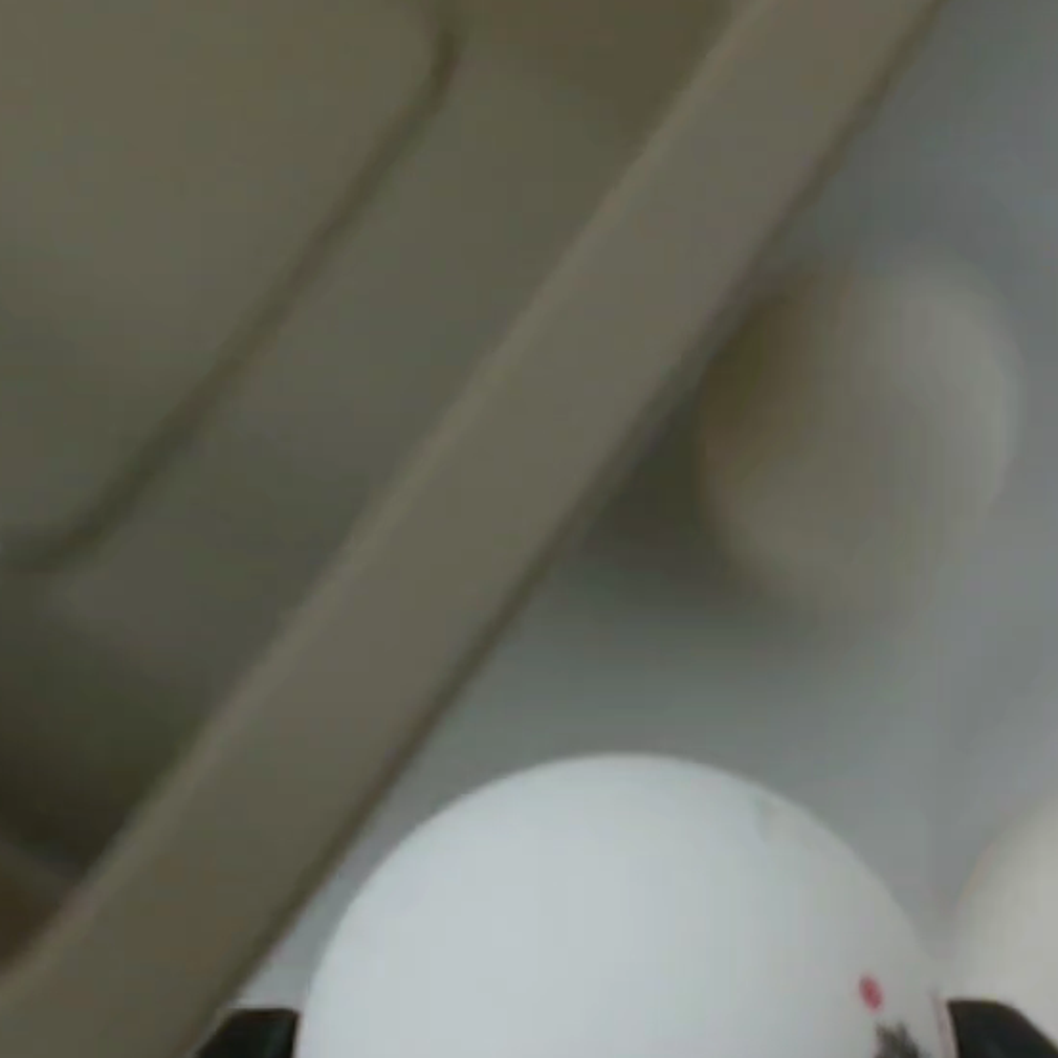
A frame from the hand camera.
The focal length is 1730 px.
How much jaw opening does the plain ball at [858, 410] require, in mm? 45
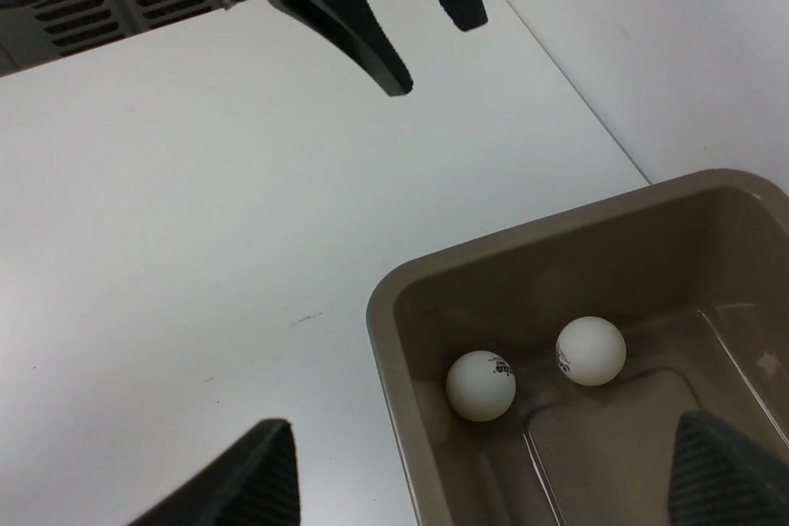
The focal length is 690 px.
How much jaw opening does the white ball at [481, 384] require, in mm? 38
